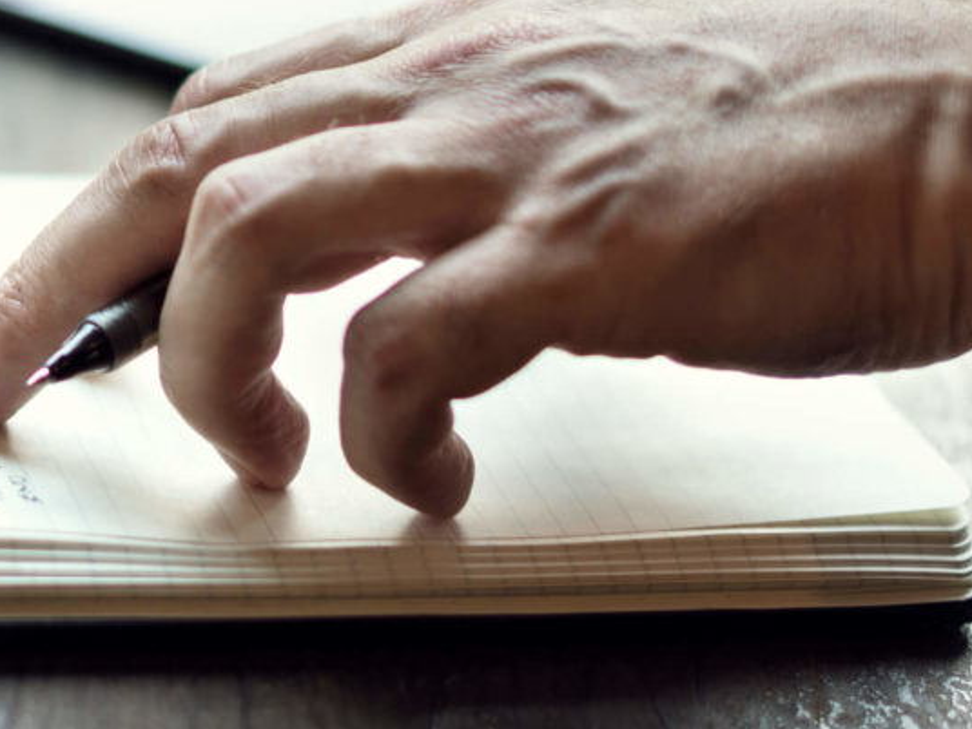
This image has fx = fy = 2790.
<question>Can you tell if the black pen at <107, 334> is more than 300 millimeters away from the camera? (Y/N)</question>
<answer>Y</answer>
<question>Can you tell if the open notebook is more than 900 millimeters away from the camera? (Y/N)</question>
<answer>N</answer>
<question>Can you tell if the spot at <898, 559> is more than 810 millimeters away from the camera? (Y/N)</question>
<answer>N</answer>
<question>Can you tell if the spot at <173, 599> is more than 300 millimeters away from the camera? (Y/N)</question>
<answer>Y</answer>
